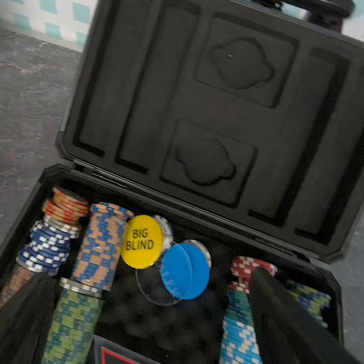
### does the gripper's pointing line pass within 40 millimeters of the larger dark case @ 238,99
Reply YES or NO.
NO

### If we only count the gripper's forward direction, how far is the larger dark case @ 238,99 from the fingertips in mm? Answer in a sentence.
Along where the gripper points, the separation between its tips and the larger dark case @ 238,99 is 193 millimeters.

